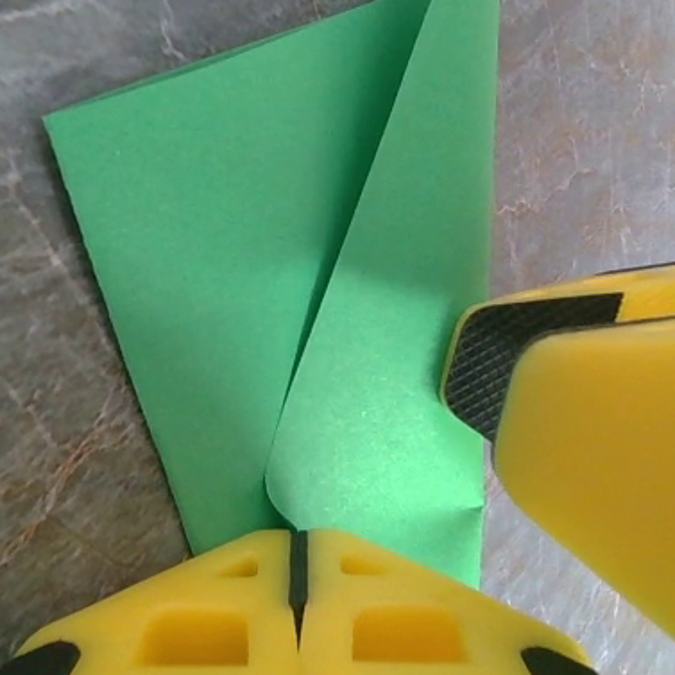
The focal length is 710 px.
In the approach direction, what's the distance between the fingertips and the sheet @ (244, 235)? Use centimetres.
0.6 cm
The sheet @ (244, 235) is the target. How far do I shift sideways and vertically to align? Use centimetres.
0.6 cm left, 4.4 cm up
